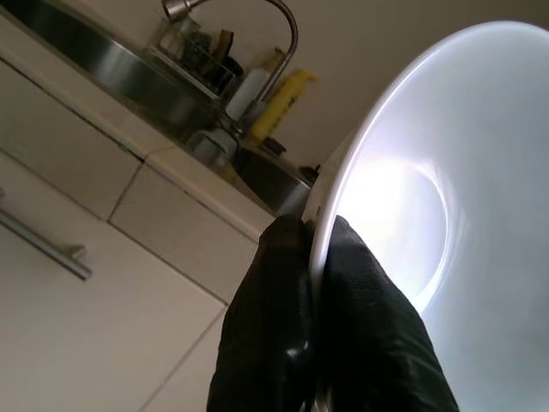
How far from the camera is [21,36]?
0.34 metres

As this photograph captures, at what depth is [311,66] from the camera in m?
0.84

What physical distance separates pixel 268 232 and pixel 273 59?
0.81 meters

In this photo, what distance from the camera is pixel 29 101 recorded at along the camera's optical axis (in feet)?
0.99

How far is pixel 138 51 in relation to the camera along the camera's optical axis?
2.556 feet

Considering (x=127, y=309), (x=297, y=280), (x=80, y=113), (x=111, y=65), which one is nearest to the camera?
(x=297, y=280)

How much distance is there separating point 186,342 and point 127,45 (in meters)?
0.67

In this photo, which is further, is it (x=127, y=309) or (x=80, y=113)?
(x=127, y=309)

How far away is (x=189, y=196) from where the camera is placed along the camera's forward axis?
0.32m

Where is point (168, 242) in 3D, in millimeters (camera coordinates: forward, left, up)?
(331, 102, -39)

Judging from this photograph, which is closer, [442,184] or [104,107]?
[442,184]

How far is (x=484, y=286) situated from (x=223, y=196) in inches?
9.42

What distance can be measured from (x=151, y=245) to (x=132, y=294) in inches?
2.43

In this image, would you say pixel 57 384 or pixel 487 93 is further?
pixel 57 384

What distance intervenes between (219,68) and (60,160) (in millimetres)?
551

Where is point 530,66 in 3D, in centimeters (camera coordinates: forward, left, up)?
(10.0, -7.3, 3.8)

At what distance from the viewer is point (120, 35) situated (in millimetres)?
812

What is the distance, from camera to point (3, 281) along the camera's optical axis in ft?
1.19

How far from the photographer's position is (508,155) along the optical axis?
13.3 centimetres

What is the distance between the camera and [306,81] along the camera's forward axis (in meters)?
0.84

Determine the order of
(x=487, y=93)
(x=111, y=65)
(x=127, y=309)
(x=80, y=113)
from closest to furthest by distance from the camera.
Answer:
(x=487, y=93) → (x=80, y=113) → (x=127, y=309) → (x=111, y=65)

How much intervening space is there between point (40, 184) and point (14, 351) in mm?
209

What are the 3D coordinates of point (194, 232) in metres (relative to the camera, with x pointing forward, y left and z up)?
(0.325, 0.076, -0.029)
